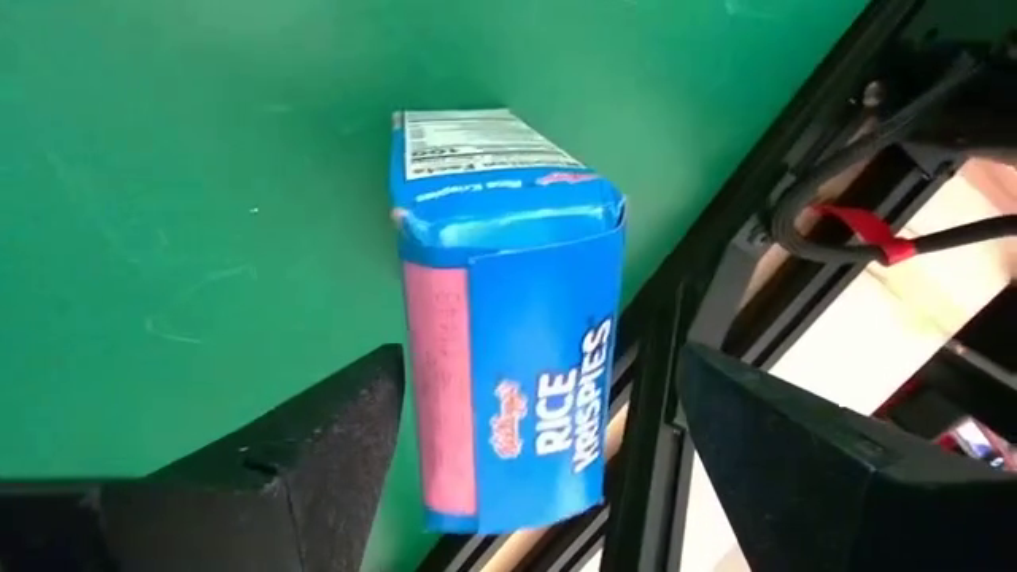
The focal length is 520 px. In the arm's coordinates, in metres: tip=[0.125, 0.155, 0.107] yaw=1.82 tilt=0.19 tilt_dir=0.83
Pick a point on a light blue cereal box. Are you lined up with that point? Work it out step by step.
Light blue cereal box: at (509, 332)
Going straight down, the gripper lands at: (553, 371)
Offset right in the image ≈ -0.010 m
Offset up in the image ≈ 0.014 m
Image right, in the arm's axes = (cos(yaw), sin(yaw)) = (cos(1.82), sin(1.82)) = (-0.247, 0.969)
Image up, in the arm's axes = (-sin(yaw), cos(yaw)) = (-0.969, -0.247)
Move = offset right · image right + offset up · image up = -0.010 · (-0.247, 0.969) + 0.014 · (-0.969, -0.247) = (-0.011, -0.013) m
New position = tip + move = (0.125, 0.155) + (-0.011, -0.013) = (0.114, 0.142) m
Length of the move = √((-0.011)² + (-0.013)²) = 0.017 m
Lined up (within 0.02 m)? 0.017 < 0.02, so yes
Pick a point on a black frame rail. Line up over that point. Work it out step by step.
Black frame rail: at (747, 239)
Going straight down, the gripper lands at: (553, 371)
Offset right in the image ≈ 0.103 m
Offset up in the image ≈ -0.020 m (measured in the arm's xy plane; from this camera angle, the point appears above the landing spot)
Image right, in the arm's axes = (cos(yaw), sin(yaw)) = (cos(1.82), sin(1.82)) = (-0.247, 0.969)
Image up, in the arm's axes = (-sin(yaw), cos(yaw)) = (-0.969, -0.247)
Move = offset right · image right + offset up · image up = 0.103 · (-0.247, 0.969) + (-0.020) · (-0.969, -0.247) = (-0.006, 0.105) m
New position = tip + move = (0.125, 0.155) + (-0.006, 0.105) = (0.119, 0.260) m
Length of the move = √((-0.006)² + 0.105²) = 0.105 m
Lined up before moving (within 0.02 m)? 0.105 ≥ 0.02, so no
